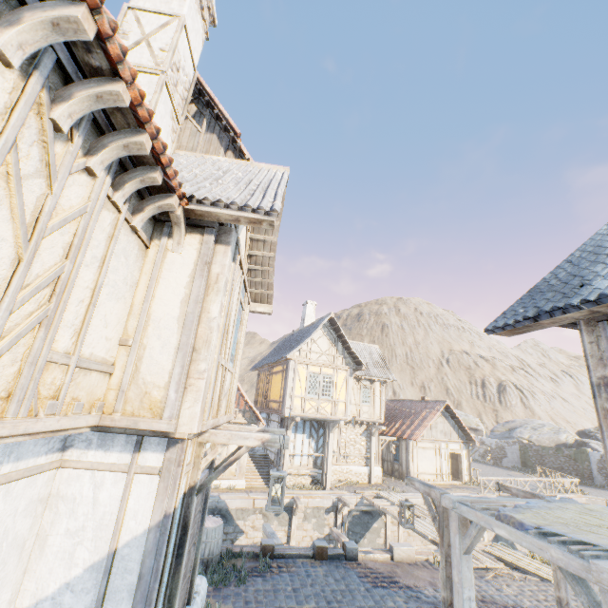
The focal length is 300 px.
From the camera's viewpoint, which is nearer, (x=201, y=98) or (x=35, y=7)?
(x=35, y=7)

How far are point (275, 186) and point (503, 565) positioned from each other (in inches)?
526

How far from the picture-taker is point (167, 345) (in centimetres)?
404

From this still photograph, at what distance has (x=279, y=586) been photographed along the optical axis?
791cm

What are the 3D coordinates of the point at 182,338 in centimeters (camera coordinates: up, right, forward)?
(-46, -161, 405)

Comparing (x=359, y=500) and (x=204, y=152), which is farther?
(x=359, y=500)

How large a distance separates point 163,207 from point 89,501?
392cm

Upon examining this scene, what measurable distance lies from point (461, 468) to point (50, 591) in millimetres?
27300

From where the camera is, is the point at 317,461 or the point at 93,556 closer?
the point at 93,556

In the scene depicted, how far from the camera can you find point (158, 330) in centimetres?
409

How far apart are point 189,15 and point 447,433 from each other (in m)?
28.1

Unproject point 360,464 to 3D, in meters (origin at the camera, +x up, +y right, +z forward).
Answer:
(-11.16, 3.94, 21.19)

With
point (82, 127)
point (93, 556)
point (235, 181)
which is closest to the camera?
point (82, 127)

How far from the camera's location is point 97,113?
9.64 ft

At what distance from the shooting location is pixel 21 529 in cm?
347

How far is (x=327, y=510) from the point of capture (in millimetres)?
16062

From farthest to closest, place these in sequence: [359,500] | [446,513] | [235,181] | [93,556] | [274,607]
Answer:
[359,500] > [274,607] > [446,513] > [235,181] > [93,556]

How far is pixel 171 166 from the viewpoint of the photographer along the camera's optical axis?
359 cm

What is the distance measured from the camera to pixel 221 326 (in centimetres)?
459

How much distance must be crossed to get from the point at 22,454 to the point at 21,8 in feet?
13.3

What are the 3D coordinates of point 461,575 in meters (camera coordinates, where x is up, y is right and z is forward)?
(-4.99, 2.89, 5.59)

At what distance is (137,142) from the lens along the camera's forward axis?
10.00 feet

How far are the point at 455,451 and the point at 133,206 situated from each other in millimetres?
27951
